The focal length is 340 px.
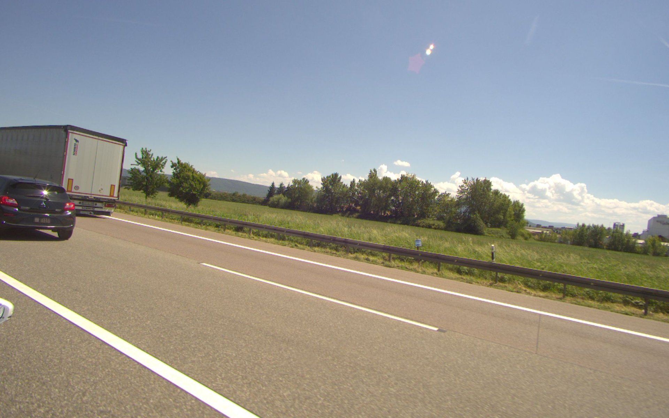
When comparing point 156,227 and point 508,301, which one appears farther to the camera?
point 156,227

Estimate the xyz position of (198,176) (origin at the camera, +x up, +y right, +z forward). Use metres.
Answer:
(3.57, -12.19, 30.52)

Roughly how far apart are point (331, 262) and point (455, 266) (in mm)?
5628

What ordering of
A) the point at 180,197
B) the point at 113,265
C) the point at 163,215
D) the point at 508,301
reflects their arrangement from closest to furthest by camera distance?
the point at 113,265 → the point at 508,301 → the point at 163,215 → the point at 180,197

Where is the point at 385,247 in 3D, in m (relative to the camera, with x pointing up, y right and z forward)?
(-1.12, 1.98, 13.82)

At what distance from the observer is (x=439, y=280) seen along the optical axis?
37.1 ft

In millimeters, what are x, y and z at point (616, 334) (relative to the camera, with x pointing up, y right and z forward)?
(-2211, 5553, 6794)

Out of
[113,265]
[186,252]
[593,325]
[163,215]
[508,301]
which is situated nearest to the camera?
[113,265]

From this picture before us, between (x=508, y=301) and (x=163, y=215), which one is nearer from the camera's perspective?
(x=508, y=301)

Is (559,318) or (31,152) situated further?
(31,152)

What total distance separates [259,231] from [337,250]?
5.49 m

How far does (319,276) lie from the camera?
8.99 metres

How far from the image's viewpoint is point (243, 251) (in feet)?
39.3

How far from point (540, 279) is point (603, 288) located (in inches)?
64.0

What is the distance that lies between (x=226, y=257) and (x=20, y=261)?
4.55 metres

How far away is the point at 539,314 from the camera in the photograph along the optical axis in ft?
25.8

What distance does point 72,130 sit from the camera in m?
15.3

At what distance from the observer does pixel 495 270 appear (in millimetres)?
11697

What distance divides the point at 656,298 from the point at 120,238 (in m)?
16.1

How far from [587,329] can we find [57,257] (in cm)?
1084

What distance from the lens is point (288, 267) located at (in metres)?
9.71

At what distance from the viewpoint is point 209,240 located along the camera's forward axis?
1396cm

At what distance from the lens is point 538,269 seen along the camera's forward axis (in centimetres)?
1341
